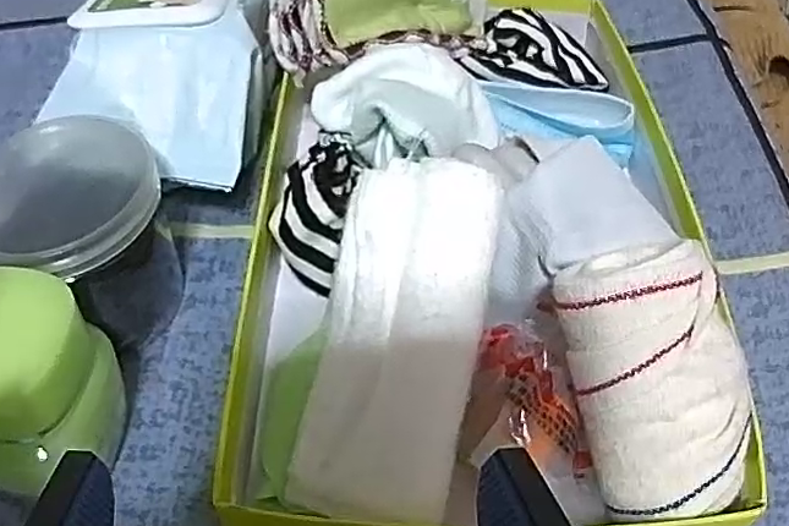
Operator: Tell me how wide the towel at pixel [411, 285] is. I need it in inches.
Robot: It's about 1.7 inches across.
Operator: Measure longest side of the towel at pixel [411, 285]. I need it in inches.
Robot: About 4.0 inches, I think.
